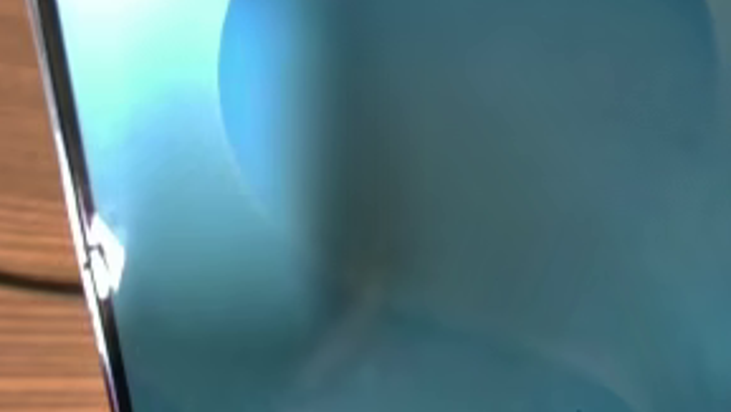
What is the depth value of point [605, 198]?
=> 7.3 cm.
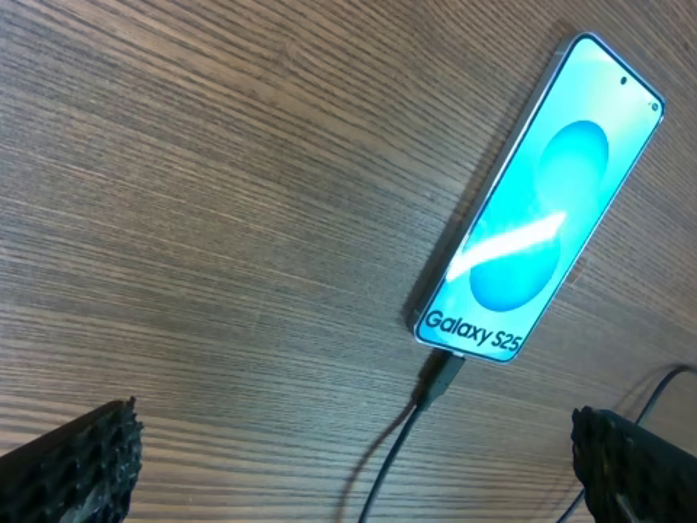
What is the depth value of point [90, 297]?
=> 16.1 cm.
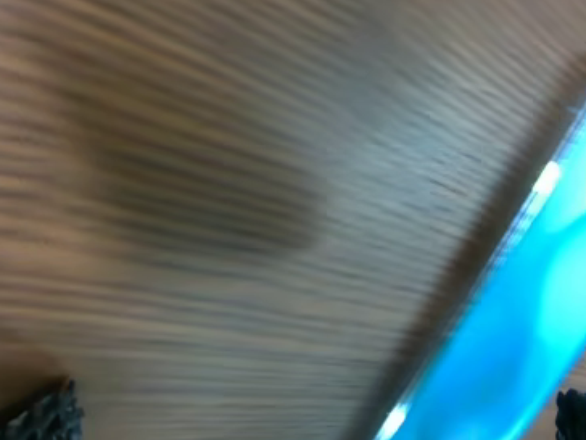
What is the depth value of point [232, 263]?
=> 10.2 cm.
